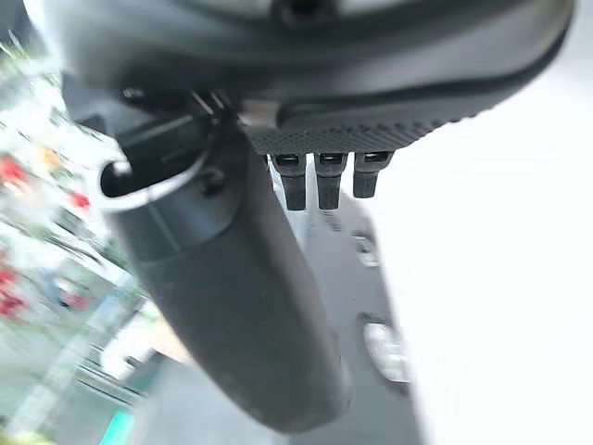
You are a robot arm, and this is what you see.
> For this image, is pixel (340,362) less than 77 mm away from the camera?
no
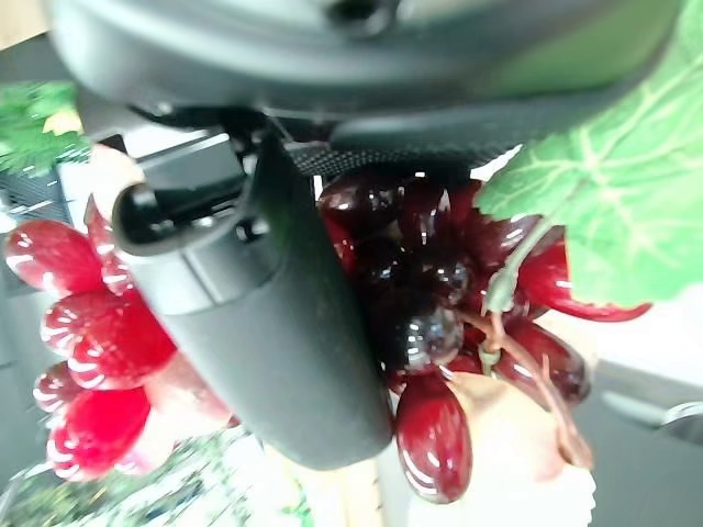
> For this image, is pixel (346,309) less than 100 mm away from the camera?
yes
